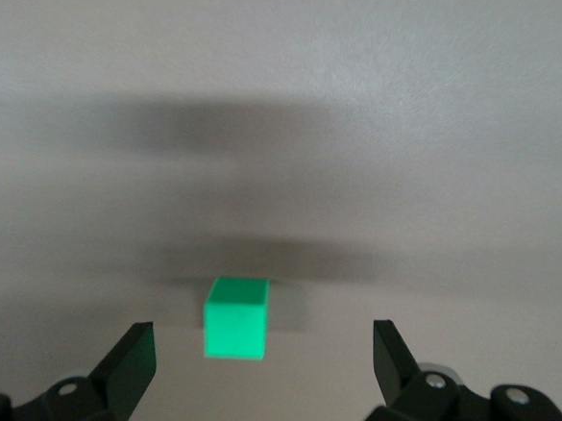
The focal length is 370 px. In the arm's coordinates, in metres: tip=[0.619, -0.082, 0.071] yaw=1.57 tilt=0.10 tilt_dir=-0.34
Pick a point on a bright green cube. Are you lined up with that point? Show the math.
Bright green cube: pixel (238, 301)
Going straight down, the gripper lands at: (274, 261)
Gap right in the image ≈ -0.019 m
Gap up in the image ≈ -0.014 m
Image right, in the arm's axes = (cos(yaw), sin(yaw)) = (cos(1.57), sin(1.57)) = (0.001, 1.000)
Image up, in the arm's axes = (-sin(yaw), cos(yaw)) = (-1.000, 0.001)
Move = gap right × image right + gap up × image up = -0.019 × (0.001, 1.000) + (-0.014) × (-1.000, 0.001) = (0.014, -0.019) m
Target = tip + move = (0.619, -0.082) + (0.014, -0.019) = (0.633, -0.101) m
Length of the move = √(0.014² + (-0.019)²) = 0.024 m
Lined up (within 0.02 m)? 0.024 ≥ 0.02, so no
